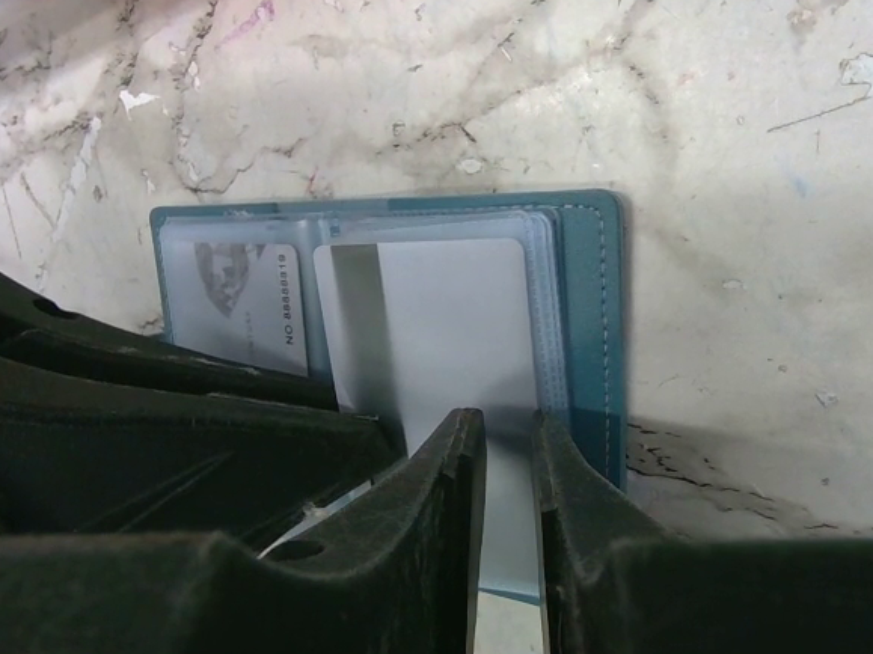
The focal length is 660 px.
**Question:** Which sideways move, left or right, gets the gripper away from the plain silvery-grey card at x=425, y=309?
**Answer:** right

**Question:** Would the gripper fingertips undershoot the silvery-grey VIP credit card at x=235, y=309 given a forward move of 3 cm?
**Answer:** yes

**Question:** With the plain silvery-grey card at x=425, y=309 as the reference, is the silvery-grey VIP credit card at x=235, y=309 to its left or right in the image?
**Answer:** left

**Question:** Suppose the gripper extends 1 cm forward. Do the fingertips end up beyond the point level with the plain silvery-grey card at x=425, y=309?
**Answer:** no

